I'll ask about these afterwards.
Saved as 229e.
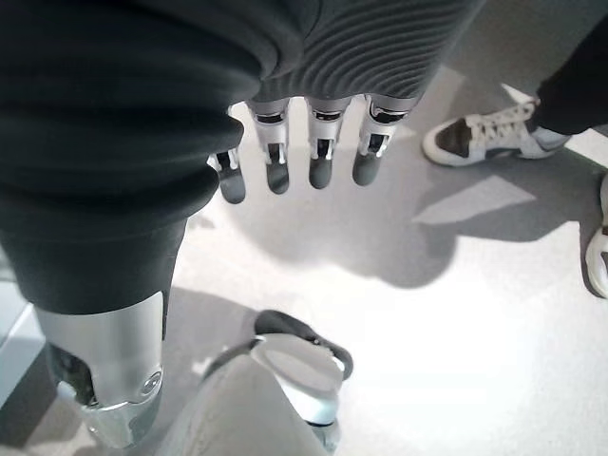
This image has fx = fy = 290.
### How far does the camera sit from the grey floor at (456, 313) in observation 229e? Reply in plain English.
About 52 cm.

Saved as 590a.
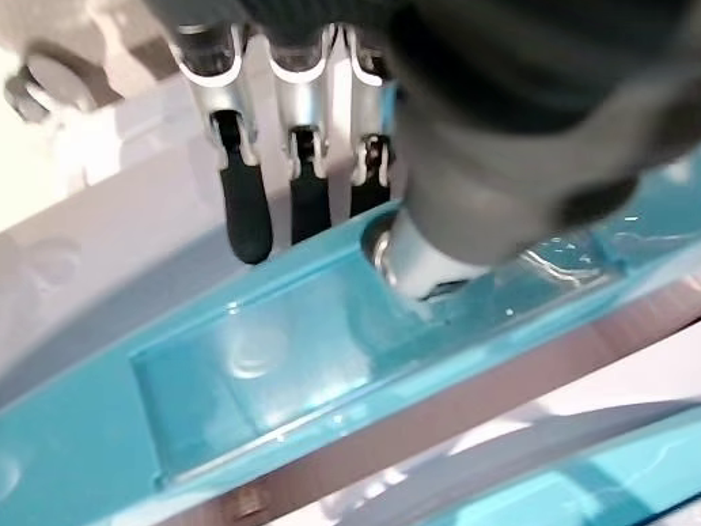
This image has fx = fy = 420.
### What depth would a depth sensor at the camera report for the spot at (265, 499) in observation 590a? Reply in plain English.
Looks like 20 cm.

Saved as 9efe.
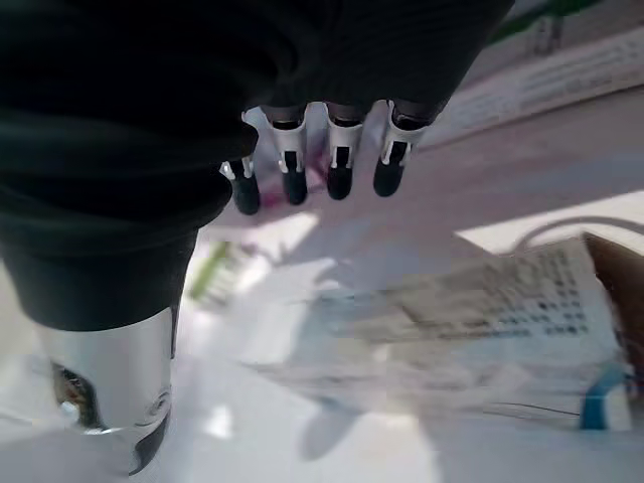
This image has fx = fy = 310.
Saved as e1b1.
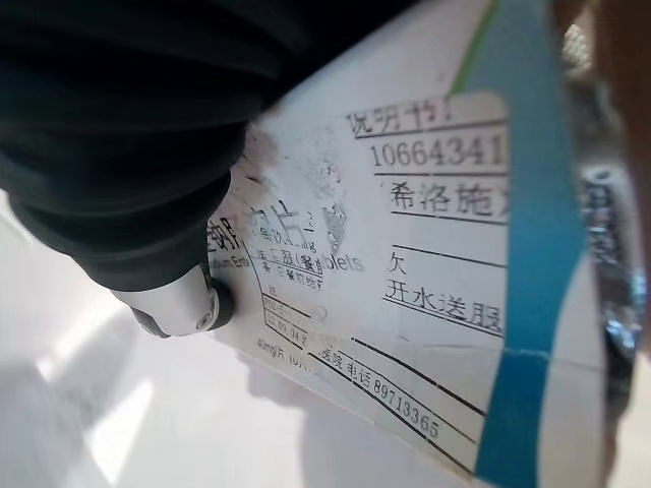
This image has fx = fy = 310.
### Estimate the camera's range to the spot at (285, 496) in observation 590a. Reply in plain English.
It's 20 cm away.

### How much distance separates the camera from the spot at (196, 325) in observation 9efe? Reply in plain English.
The depth is 27 cm.

